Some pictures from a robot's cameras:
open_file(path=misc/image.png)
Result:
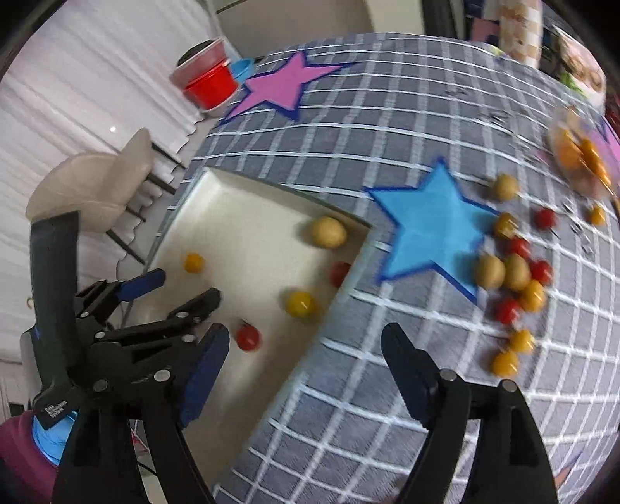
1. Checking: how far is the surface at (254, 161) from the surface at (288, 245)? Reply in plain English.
The 3D distance between the surface at (254, 161) and the surface at (288, 245) comes to 0.123 m.
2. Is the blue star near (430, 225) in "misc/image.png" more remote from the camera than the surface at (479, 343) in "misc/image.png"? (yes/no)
Yes.
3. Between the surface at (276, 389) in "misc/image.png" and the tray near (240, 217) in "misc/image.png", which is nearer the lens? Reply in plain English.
Between the tray near (240, 217) in "misc/image.png" and the surface at (276, 389) in "misc/image.png", the one closer to the camera is the surface at (276, 389) in "misc/image.png".
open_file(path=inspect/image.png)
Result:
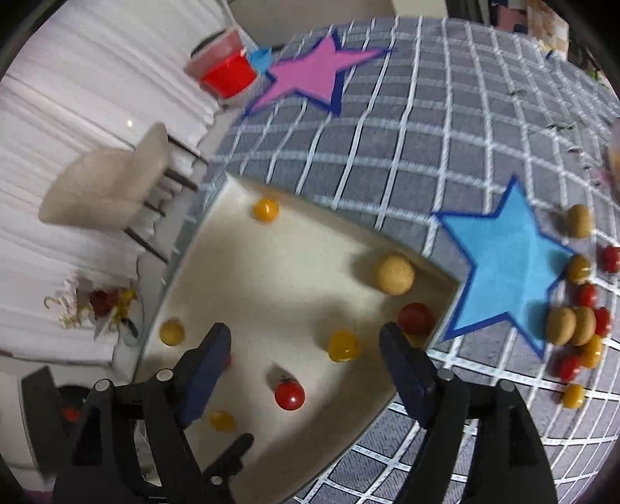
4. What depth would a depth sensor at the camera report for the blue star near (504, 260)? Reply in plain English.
By my estimate, the blue star near (504, 260) is 0.120 m from the camera.
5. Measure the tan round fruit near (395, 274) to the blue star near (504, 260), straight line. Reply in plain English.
The real-world distance between the tan round fruit near (395, 274) and the blue star near (504, 260) is approximately 0.084 m.
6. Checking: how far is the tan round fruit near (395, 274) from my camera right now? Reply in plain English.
The estimated depth of the tan round fruit near (395, 274) from the camera is 0.132 m.
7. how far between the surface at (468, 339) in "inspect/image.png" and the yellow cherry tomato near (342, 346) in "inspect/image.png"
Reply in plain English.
Straight-line distance, the surface at (468, 339) in "inspect/image.png" to the yellow cherry tomato near (342, 346) in "inspect/image.png": 0.084 m.
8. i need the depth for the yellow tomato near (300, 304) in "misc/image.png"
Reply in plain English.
The distance from the camera to the yellow tomato near (300, 304) in "misc/image.png" is 0.179 m.
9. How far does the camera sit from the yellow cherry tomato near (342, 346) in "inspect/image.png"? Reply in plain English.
From the lens, the yellow cherry tomato near (342, 346) in "inspect/image.png" is about 0.140 m away.
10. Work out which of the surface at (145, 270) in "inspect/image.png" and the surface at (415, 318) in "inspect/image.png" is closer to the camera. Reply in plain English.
Comparing how far the surface at (145, 270) in "inspect/image.png" and the surface at (415, 318) in "inspect/image.png" are from the camera, the nearer is the surface at (415, 318) in "inspect/image.png".
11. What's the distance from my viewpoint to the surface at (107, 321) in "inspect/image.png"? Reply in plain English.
The range from the camera to the surface at (107, 321) in "inspect/image.png" is 1.078 m.
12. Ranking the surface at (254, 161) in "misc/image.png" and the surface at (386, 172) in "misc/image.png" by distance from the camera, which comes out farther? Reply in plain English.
Of the surface at (254, 161) in "misc/image.png" and the surface at (386, 172) in "misc/image.png", the more distant from the viewpoint is the surface at (254, 161) in "misc/image.png".
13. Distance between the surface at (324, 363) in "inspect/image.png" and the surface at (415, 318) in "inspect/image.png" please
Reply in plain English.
The surface at (324, 363) in "inspect/image.png" and the surface at (415, 318) in "inspect/image.png" are 0.071 m apart.
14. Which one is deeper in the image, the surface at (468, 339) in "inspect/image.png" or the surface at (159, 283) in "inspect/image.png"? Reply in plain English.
Comparing the surface at (468, 339) in "inspect/image.png" and the surface at (159, 283) in "inspect/image.png", the more distant object is the surface at (159, 283) in "inspect/image.png".
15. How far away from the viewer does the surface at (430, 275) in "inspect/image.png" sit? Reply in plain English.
Seen from the camera, the surface at (430, 275) in "inspect/image.png" lies at a depth of 0.125 m.
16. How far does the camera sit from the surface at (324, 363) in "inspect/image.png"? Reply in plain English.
The image puts the surface at (324, 363) in "inspect/image.png" at a depth of 0.157 m.
